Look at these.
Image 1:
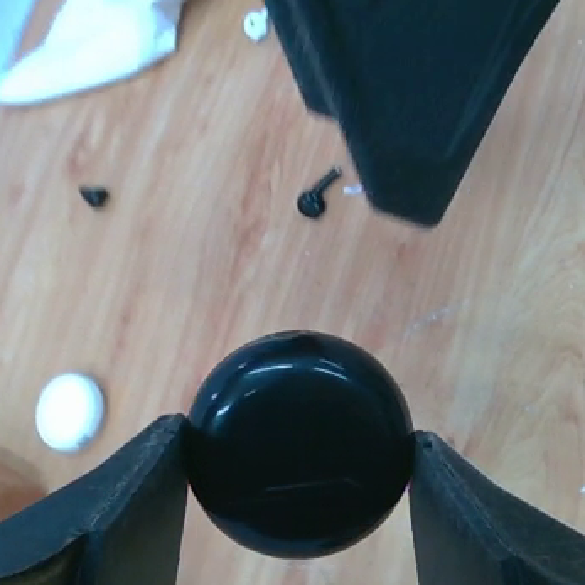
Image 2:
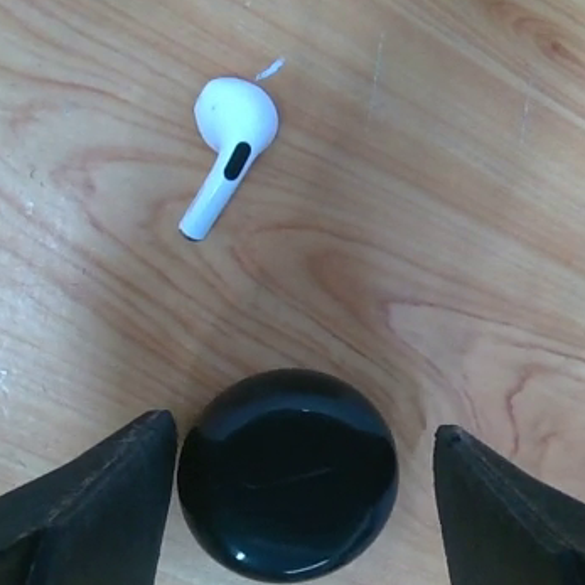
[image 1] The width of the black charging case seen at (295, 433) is 4.7 centimetres.
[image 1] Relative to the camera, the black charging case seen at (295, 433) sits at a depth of 13.2 centimetres.
